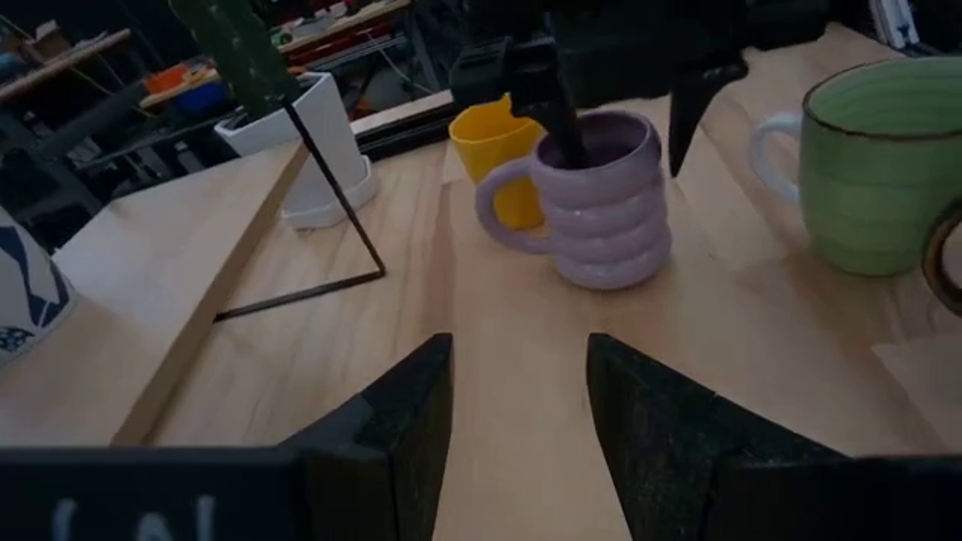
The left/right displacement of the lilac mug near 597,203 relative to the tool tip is 0.06 metres right.
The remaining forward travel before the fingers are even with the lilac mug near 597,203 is 0.20 metres.
